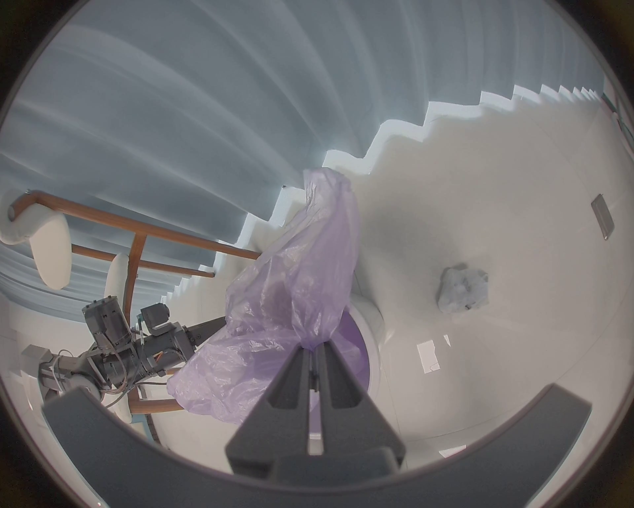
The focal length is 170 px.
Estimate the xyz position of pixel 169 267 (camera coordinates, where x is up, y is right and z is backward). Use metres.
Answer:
(-0.051, -0.602, -0.570)

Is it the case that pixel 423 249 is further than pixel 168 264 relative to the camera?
No

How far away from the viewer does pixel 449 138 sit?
0.36 metres

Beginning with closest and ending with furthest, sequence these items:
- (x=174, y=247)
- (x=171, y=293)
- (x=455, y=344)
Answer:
(x=455, y=344)
(x=174, y=247)
(x=171, y=293)

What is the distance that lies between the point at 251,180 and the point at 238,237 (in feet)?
0.79

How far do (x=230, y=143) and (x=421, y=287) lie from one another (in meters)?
0.57

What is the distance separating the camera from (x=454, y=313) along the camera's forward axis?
28.2 centimetres

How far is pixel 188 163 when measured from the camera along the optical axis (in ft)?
1.07

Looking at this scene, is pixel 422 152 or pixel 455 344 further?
pixel 422 152

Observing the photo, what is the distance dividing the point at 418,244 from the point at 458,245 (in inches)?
3.66

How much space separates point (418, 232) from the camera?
1.203 ft

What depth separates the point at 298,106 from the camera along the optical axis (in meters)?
0.33

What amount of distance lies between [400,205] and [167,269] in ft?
2.80

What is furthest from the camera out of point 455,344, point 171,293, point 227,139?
point 171,293

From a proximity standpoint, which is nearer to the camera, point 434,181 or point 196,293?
point 434,181

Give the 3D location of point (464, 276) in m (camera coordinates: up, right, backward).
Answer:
(-0.042, 0.286, -0.267)

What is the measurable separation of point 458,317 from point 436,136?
19.58 inches

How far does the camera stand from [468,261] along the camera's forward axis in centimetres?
29.7

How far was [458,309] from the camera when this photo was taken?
256 millimetres

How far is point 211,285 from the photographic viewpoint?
74.8 cm

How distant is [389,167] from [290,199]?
332mm

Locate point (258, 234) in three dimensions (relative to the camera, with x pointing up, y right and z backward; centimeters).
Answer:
(7.2, -20.8, -59.9)

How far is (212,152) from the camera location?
1.148 feet
